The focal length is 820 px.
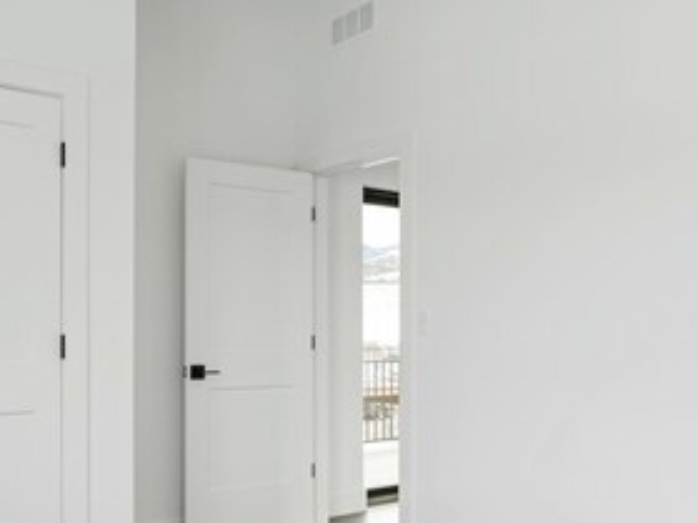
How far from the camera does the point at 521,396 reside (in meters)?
3.80

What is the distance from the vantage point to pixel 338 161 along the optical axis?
15.9 feet

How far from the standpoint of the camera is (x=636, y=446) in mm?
3362

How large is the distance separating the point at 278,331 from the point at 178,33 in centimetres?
175

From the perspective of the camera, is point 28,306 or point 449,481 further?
point 449,481

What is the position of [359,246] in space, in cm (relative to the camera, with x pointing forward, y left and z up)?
(523, -6, 8)

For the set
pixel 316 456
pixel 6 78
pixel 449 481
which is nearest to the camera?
pixel 6 78

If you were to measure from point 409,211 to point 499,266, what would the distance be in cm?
66

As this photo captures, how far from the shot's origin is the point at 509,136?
13.0 feet

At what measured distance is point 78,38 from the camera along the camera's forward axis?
357cm

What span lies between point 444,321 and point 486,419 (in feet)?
1.83

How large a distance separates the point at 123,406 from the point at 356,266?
6.66ft

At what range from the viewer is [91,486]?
136 inches

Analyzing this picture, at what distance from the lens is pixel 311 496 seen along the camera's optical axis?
4.85m

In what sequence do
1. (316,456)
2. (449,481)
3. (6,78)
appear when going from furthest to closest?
(316,456) > (449,481) > (6,78)

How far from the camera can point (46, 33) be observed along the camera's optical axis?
347 cm

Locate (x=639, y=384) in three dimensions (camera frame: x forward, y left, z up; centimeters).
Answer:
(337, -121, -52)

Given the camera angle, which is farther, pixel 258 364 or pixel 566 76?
pixel 258 364

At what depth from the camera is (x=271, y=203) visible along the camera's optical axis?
4807 millimetres

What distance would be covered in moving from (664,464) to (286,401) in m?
2.24

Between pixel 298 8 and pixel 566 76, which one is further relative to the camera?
pixel 298 8

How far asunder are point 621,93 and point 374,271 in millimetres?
4920

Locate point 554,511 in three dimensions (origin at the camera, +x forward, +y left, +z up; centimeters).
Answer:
(363, -93, -114)
